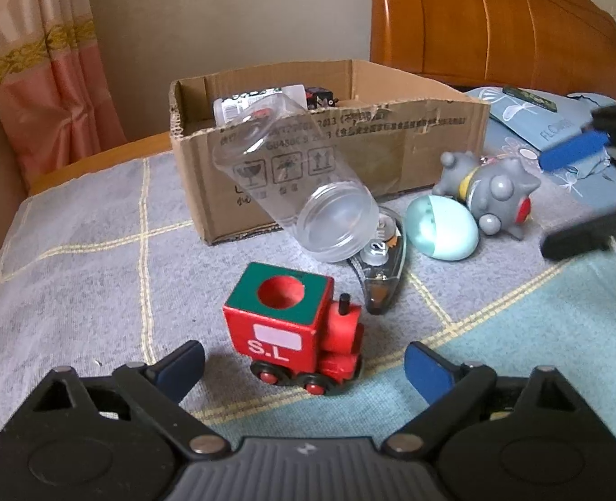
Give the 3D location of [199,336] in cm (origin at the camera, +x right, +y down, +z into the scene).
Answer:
(-5.5, 4.4, 16.2)

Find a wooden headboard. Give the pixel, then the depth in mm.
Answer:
[491, 34], 756 mm

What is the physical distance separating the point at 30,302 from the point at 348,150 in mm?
241

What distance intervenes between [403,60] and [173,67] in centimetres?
59.8

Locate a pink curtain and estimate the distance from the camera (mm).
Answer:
(48,65), 384 mm

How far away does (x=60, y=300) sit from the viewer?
0.571ft

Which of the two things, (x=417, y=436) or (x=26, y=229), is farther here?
(x=26, y=229)

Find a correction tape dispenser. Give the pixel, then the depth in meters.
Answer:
(383, 264), 0.192 meters

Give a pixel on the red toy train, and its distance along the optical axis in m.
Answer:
[294,335], 0.112 m

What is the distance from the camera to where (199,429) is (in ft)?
0.202

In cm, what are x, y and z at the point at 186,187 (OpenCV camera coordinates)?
(-7.2, -3.8, 18.8)

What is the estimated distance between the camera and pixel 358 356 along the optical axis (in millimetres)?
135

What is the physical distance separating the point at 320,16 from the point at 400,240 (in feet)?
2.852

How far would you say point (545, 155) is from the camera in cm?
18.8

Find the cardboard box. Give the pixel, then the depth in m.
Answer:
(423,142), 0.235 m

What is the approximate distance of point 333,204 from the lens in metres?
0.178

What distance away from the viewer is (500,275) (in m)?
0.193

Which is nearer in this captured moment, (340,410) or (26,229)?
(340,410)

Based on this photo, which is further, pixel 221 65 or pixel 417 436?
pixel 221 65

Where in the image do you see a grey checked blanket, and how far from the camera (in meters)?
(84, 278), 0.190 meters

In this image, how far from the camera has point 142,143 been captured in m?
0.372

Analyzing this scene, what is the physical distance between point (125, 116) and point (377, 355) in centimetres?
92.2

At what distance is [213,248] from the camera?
21.5cm
